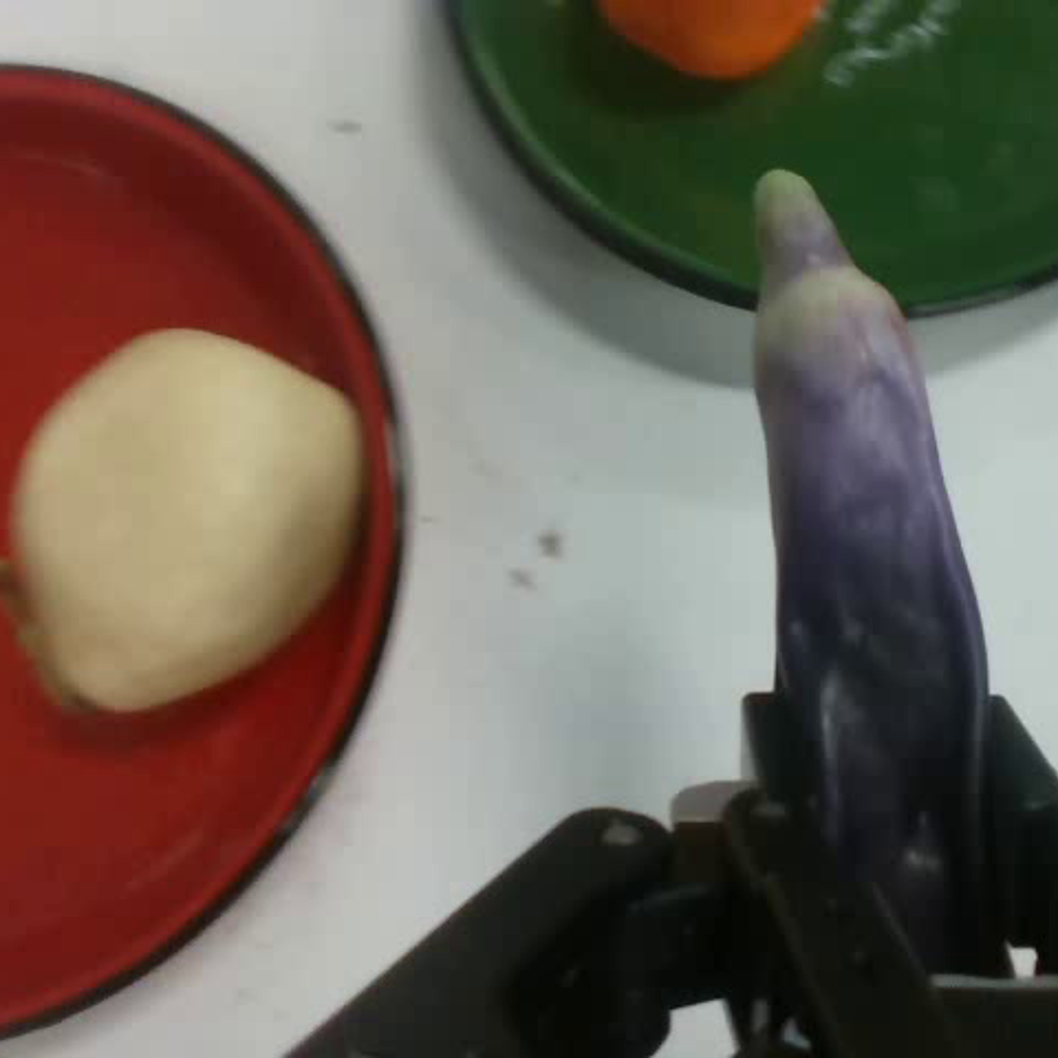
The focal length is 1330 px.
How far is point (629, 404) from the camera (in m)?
0.349
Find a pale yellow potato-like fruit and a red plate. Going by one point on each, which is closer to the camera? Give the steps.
Pale yellow potato-like fruit: pixel (179, 519), depth ≈ 28.5 cm
Red plate: pixel (111, 884), depth ≈ 33.0 cm
Depths: 28.5 < 33.0
Closer to the camera: pale yellow potato-like fruit
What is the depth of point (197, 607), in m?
0.287
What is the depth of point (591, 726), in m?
0.338
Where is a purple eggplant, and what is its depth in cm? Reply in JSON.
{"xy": [869, 543], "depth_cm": 16.0}
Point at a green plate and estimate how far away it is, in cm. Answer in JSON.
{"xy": [995, 177], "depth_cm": 34.5}
